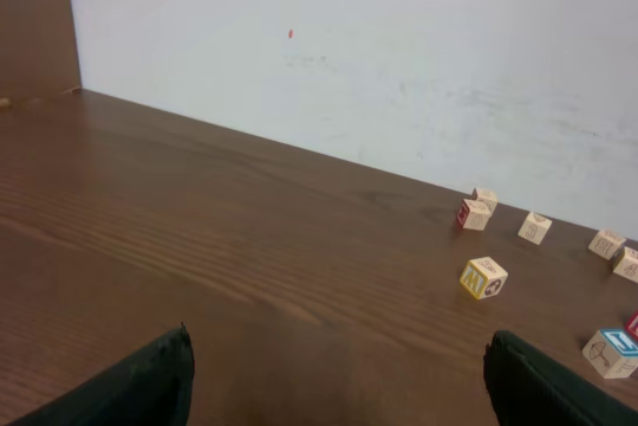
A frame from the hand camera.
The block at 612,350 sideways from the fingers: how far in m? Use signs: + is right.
0.235
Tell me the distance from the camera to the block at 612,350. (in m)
0.328
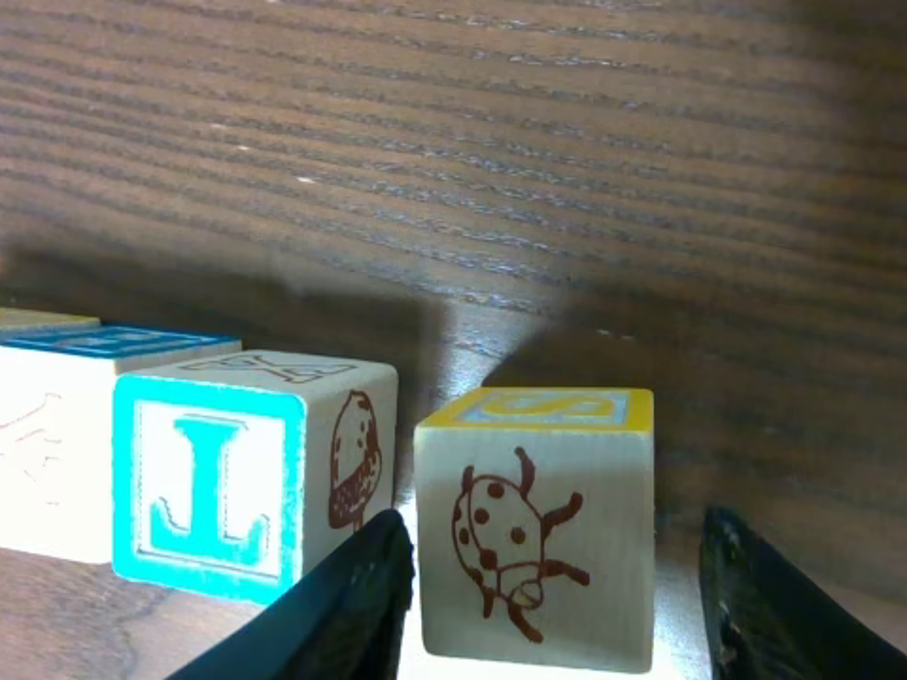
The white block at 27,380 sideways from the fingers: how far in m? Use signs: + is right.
-0.073
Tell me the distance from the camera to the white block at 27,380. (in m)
0.086
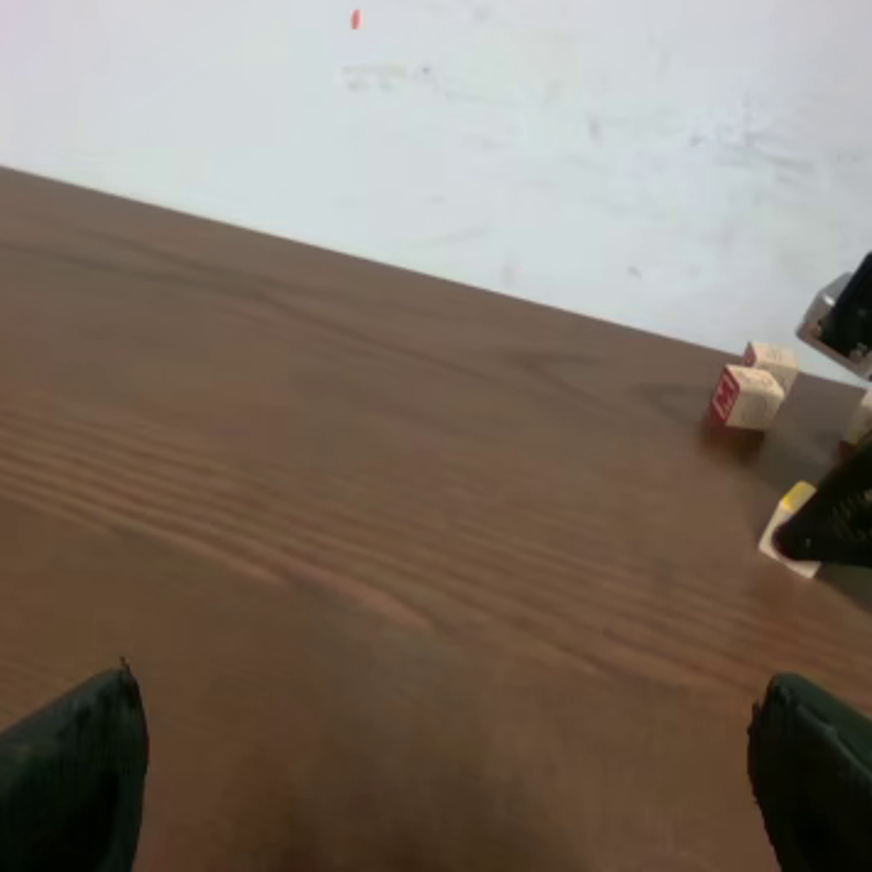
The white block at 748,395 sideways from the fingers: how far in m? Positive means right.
0.184
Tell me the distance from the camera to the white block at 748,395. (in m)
0.496
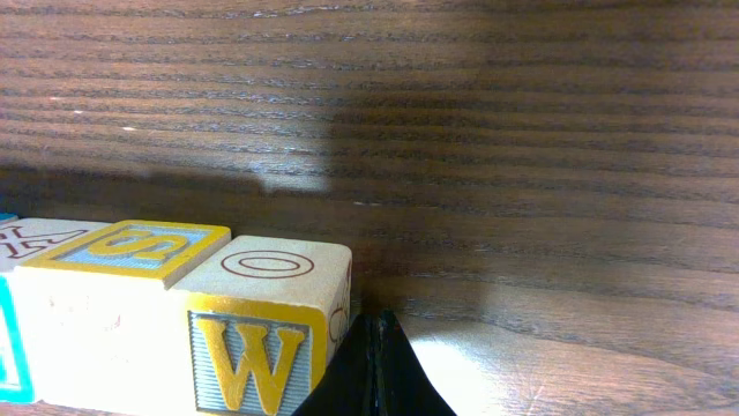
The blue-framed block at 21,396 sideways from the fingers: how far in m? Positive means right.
-0.073
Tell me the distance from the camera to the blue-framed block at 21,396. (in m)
0.079
